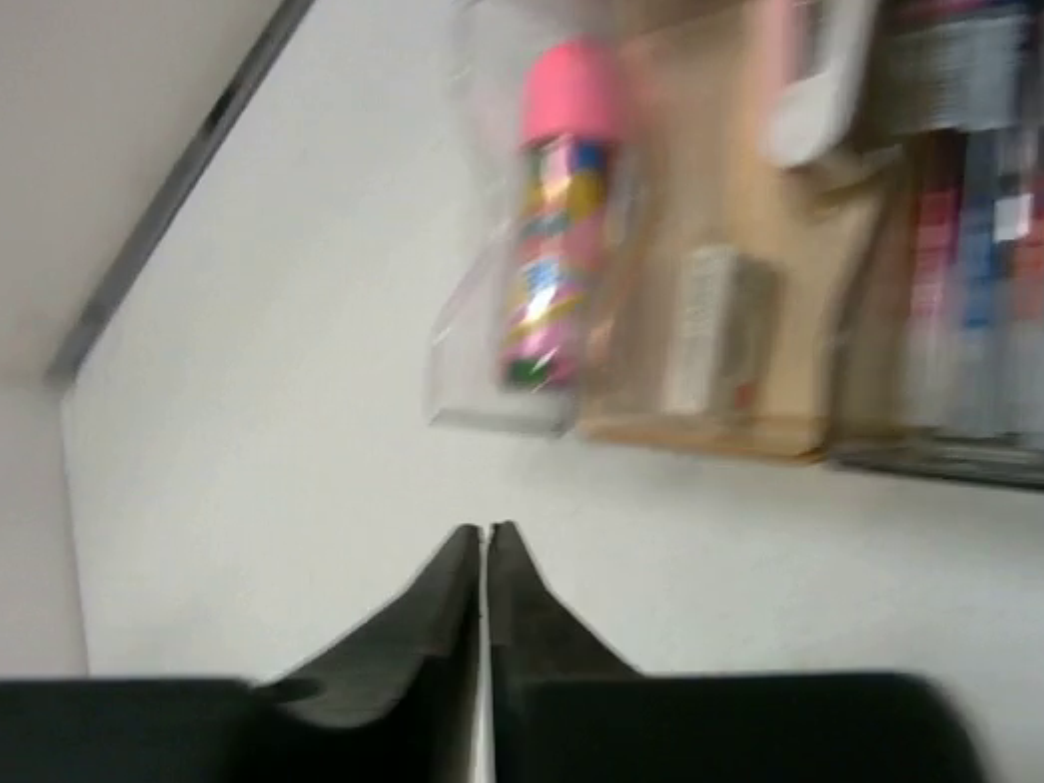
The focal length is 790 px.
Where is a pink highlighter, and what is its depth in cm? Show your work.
Pixel: (571, 136)
Edges: (547, 387), (580, 41)
Apparent size = √((580 − 547)² + (387 − 41)²) = 348 px
Actual size ≈ 12.6 cm
Distance from the camera = focal length × actual size / apparent size = 790 × 12.6 / 348 = 28.6 cm
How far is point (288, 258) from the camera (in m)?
0.522
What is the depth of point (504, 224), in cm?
37.3
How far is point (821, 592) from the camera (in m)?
0.259
